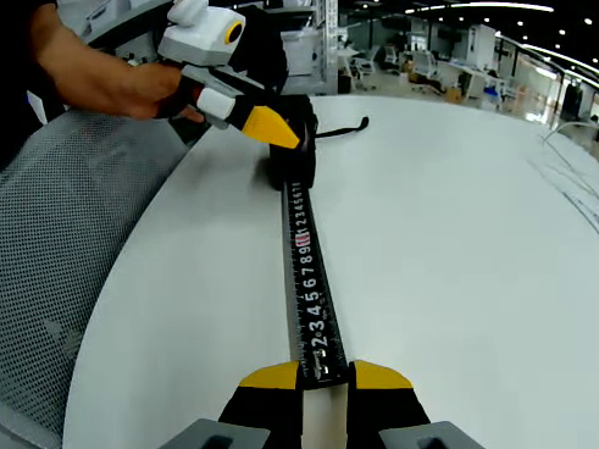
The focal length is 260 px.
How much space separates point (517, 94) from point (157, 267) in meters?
5.616

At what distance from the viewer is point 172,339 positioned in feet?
0.460

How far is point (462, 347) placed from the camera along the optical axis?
0.120 meters

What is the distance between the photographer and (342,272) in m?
0.174

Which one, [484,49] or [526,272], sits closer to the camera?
[526,272]

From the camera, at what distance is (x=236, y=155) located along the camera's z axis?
33.5cm

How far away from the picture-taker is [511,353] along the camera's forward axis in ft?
0.352

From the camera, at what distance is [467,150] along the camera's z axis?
1.079 ft

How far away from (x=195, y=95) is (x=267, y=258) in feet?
0.524

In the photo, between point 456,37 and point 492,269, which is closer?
point 492,269

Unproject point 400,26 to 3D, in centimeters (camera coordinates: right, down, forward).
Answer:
(200.8, -430.1, 401.6)

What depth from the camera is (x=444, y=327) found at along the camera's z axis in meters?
0.132

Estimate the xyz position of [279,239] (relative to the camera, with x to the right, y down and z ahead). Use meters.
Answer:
(-0.016, 0.012, 0.204)

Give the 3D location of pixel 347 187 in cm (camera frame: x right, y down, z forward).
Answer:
(4.8, -3.8, 25.6)

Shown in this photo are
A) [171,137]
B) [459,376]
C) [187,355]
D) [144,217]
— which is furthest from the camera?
[171,137]

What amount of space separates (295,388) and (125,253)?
8.22 inches

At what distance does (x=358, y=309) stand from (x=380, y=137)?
291 mm

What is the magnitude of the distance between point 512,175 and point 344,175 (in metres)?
0.256

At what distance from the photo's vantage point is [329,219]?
0.219 m

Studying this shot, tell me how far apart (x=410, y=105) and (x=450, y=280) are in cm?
51.0

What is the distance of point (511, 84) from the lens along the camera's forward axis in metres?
3.159

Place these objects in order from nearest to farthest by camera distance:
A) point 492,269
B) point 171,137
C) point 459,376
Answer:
point 459,376
point 492,269
point 171,137

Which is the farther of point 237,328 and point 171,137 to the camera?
point 171,137
